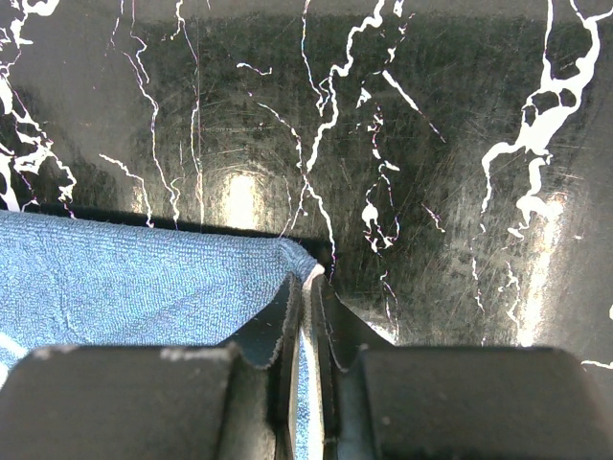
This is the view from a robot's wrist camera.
Q1. How far back from the lens is the point at (389, 71)? A rough figure will do. Spell it out.
A1. one hundred twenty-seven millimetres

Q2. If I'm looking through this camera, how far away is the point at (221, 57)? A rough figure will do. Spell it out.
A2. one hundred thirty-five millimetres

Q3. What's the z-distance of the point at (236, 62) from the camera? A rough figure will do. Spell it out.
A3. one hundred thirty-four millimetres

Q4. Is the point at (533, 249) set back farther from the camera than the point at (586, 21)? (Y/N)
A4. Y

Q5. I want to know how far the point at (510, 311) is from the camera. A rough figure will do. Spell it out.
A5. one hundred forty-two millimetres

Q6. What's the camera's distance to the point at (237, 240)? A rough figure will do. Spell it out.
A6. one hundred fifty millimetres

Q7. How long would a straight line from the point at (389, 71) to the point at (586, 21) be? A rough figure will do. Spell it out.
A7. sixty millimetres

